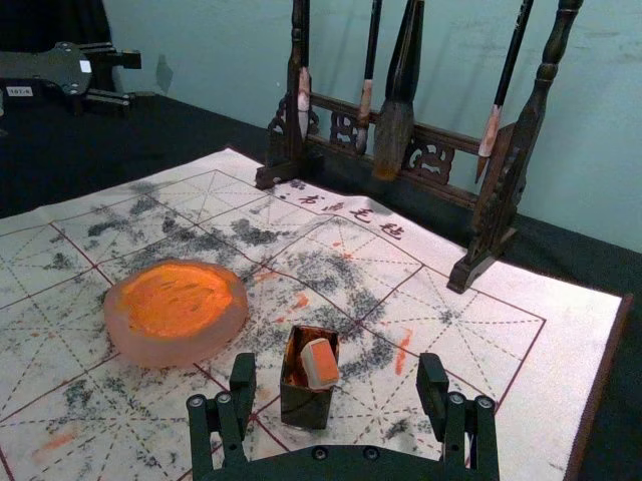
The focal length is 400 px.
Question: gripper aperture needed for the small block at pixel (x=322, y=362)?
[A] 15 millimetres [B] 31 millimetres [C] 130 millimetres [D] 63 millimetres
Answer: [A] 15 millimetres

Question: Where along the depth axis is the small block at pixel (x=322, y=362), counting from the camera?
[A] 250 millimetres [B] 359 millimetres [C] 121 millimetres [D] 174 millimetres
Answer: [D] 174 millimetres

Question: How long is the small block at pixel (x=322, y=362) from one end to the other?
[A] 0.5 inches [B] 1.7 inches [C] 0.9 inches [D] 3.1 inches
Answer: [C] 0.9 inches

